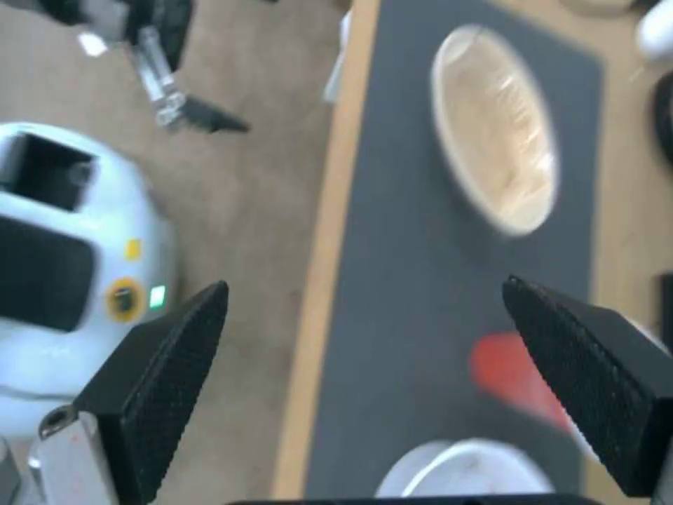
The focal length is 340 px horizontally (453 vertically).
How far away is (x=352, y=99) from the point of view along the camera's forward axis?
0.466 m

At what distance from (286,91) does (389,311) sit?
3.353ft

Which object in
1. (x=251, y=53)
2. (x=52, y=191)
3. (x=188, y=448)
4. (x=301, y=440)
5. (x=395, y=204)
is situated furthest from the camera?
(x=251, y=53)

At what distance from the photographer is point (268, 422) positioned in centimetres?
117.1

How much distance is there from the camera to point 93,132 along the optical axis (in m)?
1.106

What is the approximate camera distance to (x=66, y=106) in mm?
1095

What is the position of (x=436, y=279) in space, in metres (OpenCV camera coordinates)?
(0.136, 0.028, 0.466)

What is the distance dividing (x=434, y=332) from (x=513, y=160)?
210mm

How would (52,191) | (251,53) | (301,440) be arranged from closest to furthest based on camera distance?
(301,440) < (52,191) < (251,53)

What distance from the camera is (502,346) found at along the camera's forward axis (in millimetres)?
394

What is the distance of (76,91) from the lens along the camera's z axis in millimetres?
1104

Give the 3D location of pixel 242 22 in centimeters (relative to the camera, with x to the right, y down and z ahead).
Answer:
(-35.9, -65.0, 126.7)

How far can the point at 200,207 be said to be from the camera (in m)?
1.168

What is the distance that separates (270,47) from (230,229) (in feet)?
1.791

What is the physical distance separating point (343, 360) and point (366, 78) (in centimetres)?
29.0

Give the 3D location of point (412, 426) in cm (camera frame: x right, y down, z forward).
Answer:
(9.7, 16.9, 43.7)

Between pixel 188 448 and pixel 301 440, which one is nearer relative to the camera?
pixel 301 440

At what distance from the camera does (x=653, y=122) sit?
1.892 feet

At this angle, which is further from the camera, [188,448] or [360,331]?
[188,448]

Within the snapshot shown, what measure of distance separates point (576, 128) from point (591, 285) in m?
0.191

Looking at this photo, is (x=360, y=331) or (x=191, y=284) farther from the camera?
(x=191, y=284)

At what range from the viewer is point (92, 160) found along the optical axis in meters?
0.879

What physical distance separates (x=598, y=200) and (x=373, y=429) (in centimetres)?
45.8
